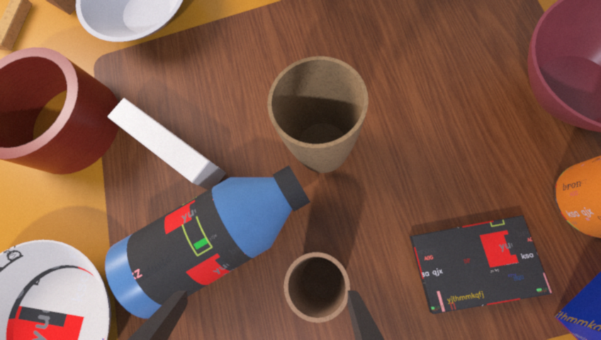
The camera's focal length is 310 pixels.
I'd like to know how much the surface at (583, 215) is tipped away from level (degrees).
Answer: 90 deg
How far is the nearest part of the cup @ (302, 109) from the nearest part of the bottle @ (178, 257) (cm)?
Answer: 0.7 centimetres
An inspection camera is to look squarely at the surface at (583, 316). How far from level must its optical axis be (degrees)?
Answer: 0 deg
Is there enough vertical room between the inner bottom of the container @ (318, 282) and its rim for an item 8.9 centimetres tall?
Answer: no
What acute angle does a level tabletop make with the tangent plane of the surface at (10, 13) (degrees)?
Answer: 0 deg
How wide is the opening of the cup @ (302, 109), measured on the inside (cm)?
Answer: 5.1 centimetres
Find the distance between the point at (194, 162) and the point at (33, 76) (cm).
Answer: 17.5 centimetres
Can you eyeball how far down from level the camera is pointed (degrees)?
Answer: 74 deg
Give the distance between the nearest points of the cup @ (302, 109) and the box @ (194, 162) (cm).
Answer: 5.6 centimetres
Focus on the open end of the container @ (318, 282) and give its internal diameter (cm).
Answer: 3.1 centimetres
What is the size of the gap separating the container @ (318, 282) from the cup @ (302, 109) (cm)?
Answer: 5.4 centimetres
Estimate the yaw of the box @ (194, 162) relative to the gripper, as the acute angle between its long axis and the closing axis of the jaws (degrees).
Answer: 36 deg
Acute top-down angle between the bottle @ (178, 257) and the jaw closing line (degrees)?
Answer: 30 deg
